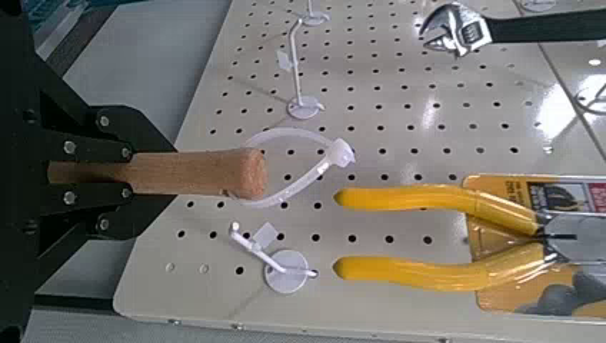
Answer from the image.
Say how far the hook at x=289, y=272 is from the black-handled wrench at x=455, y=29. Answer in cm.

22.5 cm

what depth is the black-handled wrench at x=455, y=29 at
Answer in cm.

23.6 cm

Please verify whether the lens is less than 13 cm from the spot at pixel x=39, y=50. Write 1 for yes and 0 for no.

0

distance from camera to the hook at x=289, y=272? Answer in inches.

9.1 in

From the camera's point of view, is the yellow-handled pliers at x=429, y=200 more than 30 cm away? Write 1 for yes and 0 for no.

0

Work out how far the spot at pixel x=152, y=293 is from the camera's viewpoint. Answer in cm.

23.8 cm

